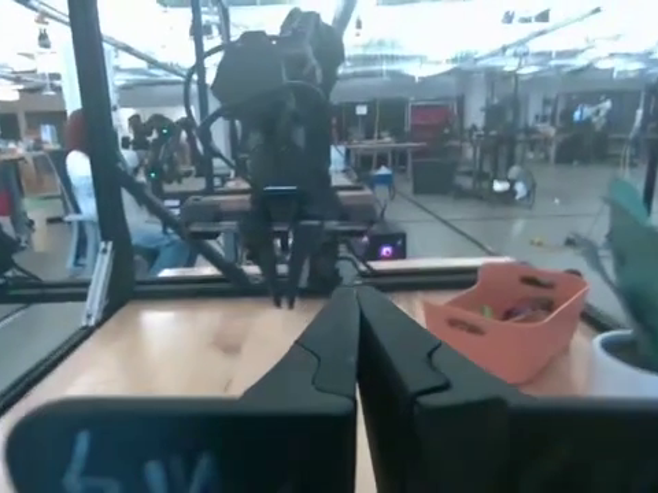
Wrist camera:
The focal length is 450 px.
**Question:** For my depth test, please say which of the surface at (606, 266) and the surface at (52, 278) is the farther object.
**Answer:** the surface at (52, 278)

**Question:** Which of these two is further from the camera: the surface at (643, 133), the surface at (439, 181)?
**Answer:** the surface at (439, 181)

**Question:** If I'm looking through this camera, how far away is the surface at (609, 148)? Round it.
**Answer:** about 424cm

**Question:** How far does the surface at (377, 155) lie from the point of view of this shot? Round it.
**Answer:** about 450cm

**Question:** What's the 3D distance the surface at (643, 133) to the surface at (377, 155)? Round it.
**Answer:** about 229cm

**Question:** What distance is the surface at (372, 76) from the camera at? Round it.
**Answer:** about 435cm

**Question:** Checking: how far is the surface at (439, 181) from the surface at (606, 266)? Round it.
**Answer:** about 434cm

